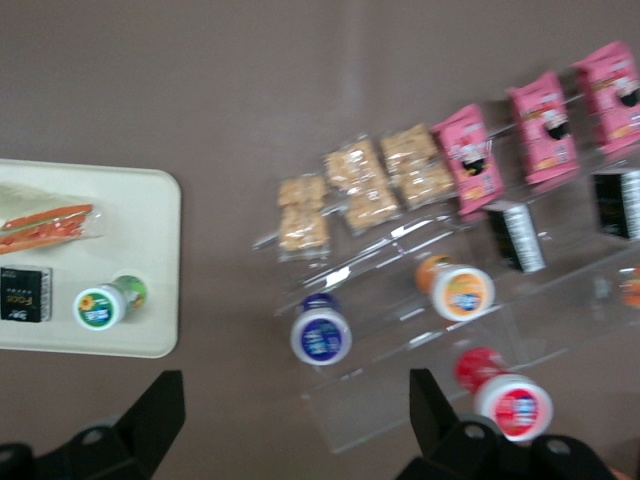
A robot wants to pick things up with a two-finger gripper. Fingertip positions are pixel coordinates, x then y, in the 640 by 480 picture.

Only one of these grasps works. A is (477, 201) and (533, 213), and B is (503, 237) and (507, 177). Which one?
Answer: A

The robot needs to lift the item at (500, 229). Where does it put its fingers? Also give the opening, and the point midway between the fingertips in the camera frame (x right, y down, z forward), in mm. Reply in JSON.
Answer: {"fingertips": [[482, 253], [539, 221]], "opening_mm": 72, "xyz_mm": [208, -4, 428]}

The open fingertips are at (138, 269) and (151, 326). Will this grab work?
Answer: No

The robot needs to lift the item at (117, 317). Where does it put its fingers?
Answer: [[94, 277], [124, 327]]

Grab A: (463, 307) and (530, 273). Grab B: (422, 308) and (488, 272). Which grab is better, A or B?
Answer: B

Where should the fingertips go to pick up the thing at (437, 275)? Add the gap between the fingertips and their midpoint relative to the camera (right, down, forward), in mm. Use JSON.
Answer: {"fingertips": [[431, 317], [476, 257]], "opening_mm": 79, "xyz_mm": [136, 50, 407]}

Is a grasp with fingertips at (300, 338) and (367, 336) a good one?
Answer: No

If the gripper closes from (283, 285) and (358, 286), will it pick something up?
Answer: No

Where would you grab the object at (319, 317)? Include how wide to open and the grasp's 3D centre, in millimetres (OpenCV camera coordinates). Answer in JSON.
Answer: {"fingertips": [[283, 328], [358, 328]], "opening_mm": 79, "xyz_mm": [-4, 94, 410]}

